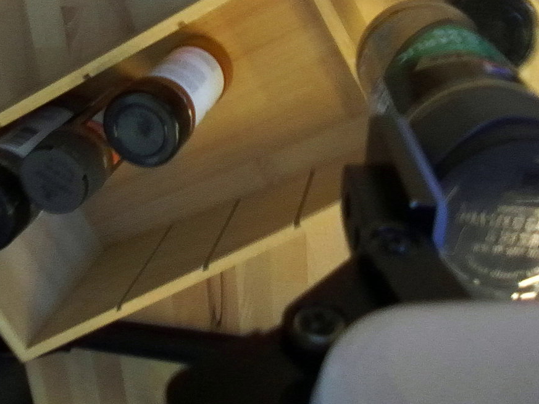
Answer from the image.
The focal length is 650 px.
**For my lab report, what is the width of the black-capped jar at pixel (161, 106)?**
Around 3.9 cm.

